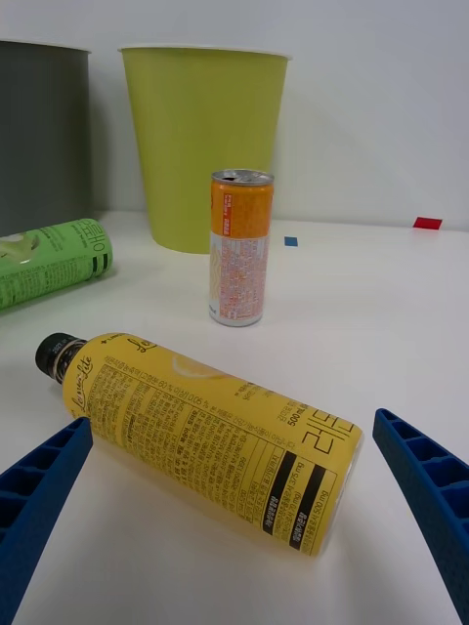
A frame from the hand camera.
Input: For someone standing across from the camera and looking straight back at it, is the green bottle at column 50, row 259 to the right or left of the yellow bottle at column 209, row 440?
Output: right
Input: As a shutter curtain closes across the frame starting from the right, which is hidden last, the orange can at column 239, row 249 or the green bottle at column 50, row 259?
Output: the green bottle
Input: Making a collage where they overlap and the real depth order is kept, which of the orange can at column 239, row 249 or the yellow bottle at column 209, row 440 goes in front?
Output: the yellow bottle
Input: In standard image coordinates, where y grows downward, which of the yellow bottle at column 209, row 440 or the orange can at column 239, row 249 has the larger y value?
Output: the yellow bottle
